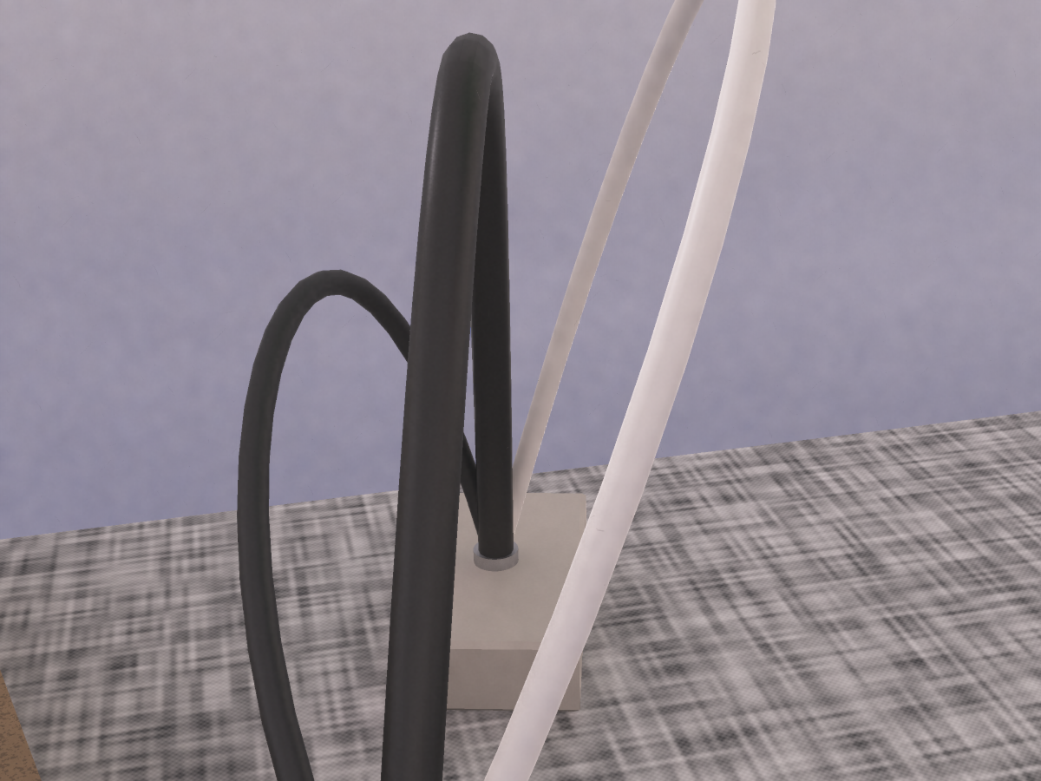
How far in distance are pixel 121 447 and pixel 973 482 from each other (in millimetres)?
528

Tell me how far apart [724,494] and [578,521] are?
0.106 meters

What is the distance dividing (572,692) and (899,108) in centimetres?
58.0

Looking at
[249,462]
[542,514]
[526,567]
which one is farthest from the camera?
[542,514]

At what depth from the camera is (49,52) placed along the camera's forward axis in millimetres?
821

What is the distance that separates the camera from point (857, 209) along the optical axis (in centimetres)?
96.7

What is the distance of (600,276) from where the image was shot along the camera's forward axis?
0.945m

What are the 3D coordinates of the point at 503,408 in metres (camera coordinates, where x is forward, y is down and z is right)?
(0.501, 0.006, -0.006)

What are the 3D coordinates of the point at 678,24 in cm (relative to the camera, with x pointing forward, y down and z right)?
(42.4, -10.7, 4.6)

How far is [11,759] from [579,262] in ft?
0.791

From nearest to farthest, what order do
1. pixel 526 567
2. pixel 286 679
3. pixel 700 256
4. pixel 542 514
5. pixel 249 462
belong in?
pixel 700 256 → pixel 286 679 → pixel 249 462 → pixel 526 567 → pixel 542 514

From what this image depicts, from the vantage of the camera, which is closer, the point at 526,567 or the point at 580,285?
the point at 580,285

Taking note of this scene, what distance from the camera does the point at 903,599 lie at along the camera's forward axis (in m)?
0.567

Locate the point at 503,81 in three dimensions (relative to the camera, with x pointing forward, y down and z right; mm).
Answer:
(883, -189, -10)

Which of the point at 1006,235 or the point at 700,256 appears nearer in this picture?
the point at 700,256

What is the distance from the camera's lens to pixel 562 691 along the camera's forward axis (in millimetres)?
274

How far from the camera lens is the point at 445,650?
29.8 cm

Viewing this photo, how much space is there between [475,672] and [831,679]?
128mm

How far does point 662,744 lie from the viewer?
1.595 ft

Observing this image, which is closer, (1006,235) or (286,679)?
(286,679)

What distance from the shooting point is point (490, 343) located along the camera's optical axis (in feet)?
1.577

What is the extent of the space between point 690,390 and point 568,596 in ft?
2.393

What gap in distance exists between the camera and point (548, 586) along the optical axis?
1.734 feet
